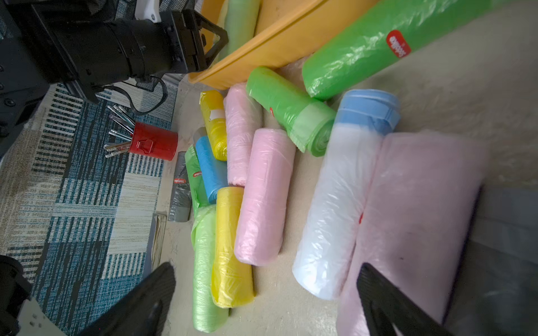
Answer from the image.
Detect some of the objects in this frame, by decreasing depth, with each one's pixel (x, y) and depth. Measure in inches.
- blue patterned rug: [77, 220]; 22.5 in
- red metal cup: [148, 140]; 21.5 in
- black plastic bag roll: [180, 202]; 16.2 in
- yellow plastic bag roll: [212, 109]; 13.1 in
- green plastic bag roll: [199, 198]; 12.3 in
- blue plastic bag roll: [214, 171]; 11.9 in
- pink plastic bag roll: [243, 115]; 10.3 in
- green plastic bag roll: [207, 317]; 9.5 in
- yellow plastic bag roll: [232, 285]; 8.7 in
- pink plastic bag roll: [258, 241]; 7.6 in
- yellow plastic bin: [287, 31]; 7.2 in
- green plastic bag roll: [308, 121]; 7.0 in
- white plastic bag roll: [321, 265]; 5.5 in
- green plastic bag roll: [391, 30]; 5.4 in
- pink plastic bag roll: [413, 227]; 4.0 in

